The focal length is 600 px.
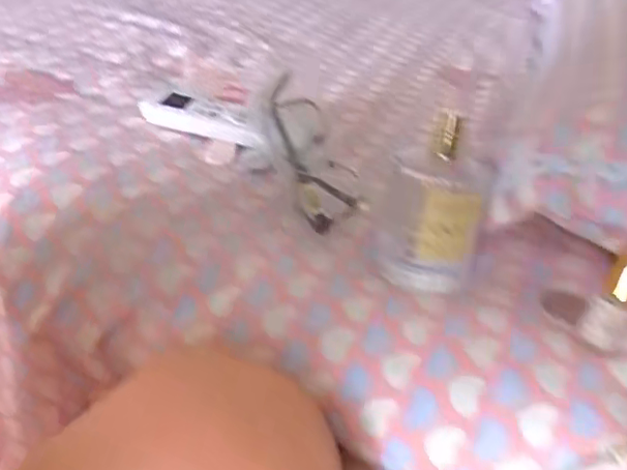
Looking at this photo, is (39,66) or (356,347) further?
(39,66)

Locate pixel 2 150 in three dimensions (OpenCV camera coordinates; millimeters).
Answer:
(-198, -54, 383)

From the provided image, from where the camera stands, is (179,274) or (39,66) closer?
(179,274)

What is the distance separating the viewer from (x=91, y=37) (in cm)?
56.8

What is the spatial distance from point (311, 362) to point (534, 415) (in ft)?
0.331

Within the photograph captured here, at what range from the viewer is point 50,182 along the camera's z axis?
358 millimetres

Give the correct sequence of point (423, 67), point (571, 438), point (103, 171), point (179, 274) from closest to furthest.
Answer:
point (571, 438) → point (179, 274) → point (103, 171) → point (423, 67)

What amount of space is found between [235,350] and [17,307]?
0.134 meters

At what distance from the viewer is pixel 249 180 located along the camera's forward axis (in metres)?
0.392

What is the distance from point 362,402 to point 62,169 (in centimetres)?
22.9

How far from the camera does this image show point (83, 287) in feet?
1.036

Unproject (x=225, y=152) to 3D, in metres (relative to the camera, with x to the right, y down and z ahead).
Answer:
(-0.062, -0.057, 0.419)

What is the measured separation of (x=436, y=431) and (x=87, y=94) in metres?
0.363

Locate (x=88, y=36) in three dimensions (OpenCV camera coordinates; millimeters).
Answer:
(-212, -187, 567)

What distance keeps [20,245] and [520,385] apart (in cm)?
27.1

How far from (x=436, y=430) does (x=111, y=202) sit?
21.9 cm

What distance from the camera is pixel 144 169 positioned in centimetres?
38.5

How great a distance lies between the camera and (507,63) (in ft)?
1.943

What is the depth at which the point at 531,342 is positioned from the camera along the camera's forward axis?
0.288 m

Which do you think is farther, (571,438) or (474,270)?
(474,270)

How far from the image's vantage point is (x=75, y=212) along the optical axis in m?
0.339

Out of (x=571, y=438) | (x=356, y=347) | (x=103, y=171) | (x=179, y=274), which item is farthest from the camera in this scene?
(x=103, y=171)

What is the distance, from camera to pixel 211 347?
286 millimetres
